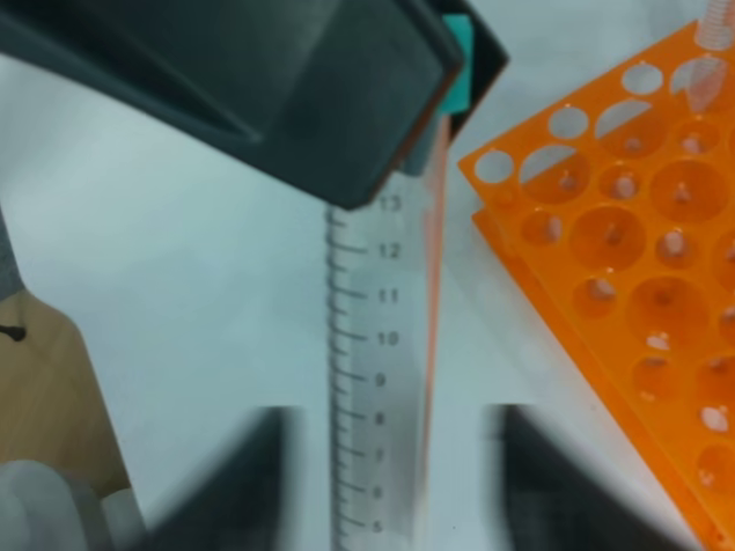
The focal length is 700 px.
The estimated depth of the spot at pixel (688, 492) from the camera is 11.2 inches.
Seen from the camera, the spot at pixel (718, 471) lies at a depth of 10.0 inches.
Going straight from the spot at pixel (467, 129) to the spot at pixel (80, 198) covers 9.2 inches.
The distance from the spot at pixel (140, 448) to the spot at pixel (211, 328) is 2.7 inches.
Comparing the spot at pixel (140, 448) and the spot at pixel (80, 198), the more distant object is the spot at pixel (80, 198).
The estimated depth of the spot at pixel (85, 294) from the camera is 15.8 inches.
